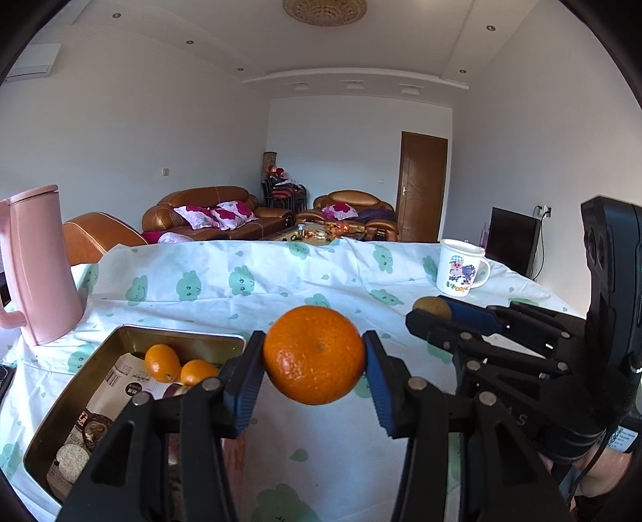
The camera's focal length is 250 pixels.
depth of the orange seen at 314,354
9.3 cm.
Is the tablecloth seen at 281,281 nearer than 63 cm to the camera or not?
Yep.
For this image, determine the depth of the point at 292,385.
9.1 cm.
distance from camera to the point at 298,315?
10.5 cm.
